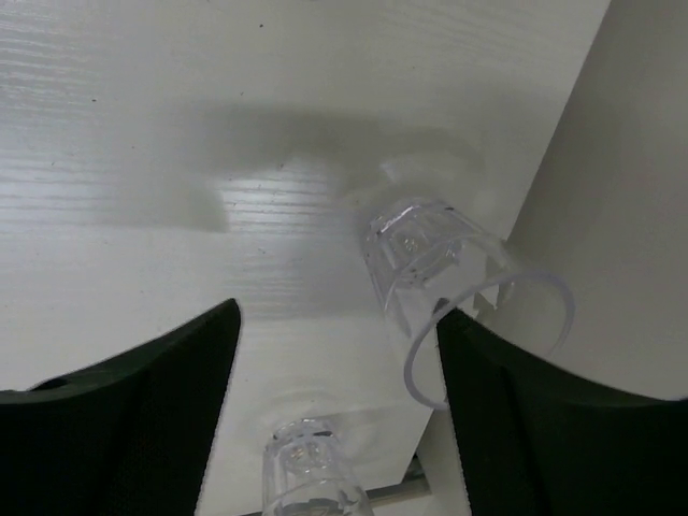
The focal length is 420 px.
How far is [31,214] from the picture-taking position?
143mm

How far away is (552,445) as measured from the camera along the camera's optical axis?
0.061m

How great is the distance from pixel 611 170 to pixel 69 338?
0.246 metres

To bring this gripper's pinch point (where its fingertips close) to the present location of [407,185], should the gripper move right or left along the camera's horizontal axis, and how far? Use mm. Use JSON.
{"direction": "right", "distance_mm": 29}

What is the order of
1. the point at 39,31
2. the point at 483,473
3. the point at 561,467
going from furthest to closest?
the point at 39,31, the point at 483,473, the point at 561,467

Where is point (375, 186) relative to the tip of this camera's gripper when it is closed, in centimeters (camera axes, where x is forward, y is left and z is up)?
(2.7, -1.5, 4.8)

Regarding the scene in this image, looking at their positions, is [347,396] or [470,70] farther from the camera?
[347,396]

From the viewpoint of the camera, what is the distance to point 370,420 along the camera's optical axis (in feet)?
0.894

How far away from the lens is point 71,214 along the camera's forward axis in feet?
0.482

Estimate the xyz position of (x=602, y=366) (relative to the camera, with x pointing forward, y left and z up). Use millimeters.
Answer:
(195, -116, -52)

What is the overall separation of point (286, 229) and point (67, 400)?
0.119 meters

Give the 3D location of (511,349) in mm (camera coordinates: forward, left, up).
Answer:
(98, -37, -22)

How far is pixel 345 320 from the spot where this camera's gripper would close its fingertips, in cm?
6.7

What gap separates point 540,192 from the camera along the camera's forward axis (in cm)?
21.9

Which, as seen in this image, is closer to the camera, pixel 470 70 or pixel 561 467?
pixel 561 467

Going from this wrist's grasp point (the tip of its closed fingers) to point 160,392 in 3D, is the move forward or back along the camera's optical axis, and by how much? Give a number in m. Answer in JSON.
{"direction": "back", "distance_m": 0.060}

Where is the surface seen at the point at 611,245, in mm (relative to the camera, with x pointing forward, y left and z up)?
(190, -117, 4)

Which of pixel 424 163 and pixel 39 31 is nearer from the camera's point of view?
pixel 39 31

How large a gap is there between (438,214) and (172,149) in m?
0.112

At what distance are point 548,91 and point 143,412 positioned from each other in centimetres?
18.3

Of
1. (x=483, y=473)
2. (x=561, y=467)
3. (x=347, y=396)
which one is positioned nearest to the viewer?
(x=561, y=467)

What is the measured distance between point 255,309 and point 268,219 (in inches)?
1.85

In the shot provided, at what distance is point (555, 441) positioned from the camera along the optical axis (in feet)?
0.199

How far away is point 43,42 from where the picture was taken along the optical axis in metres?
0.119

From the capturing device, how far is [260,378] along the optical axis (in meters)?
0.221

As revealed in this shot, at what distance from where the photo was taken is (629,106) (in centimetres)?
17.7

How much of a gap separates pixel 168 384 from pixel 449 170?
0.454ft
